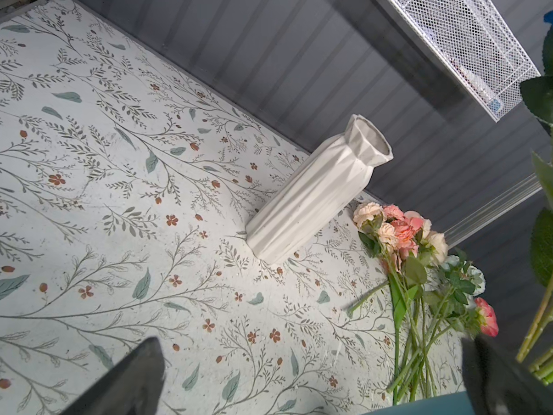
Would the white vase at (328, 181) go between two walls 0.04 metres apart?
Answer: No
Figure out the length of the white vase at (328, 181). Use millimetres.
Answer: 244 millimetres
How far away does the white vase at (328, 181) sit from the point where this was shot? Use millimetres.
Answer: 385 millimetres
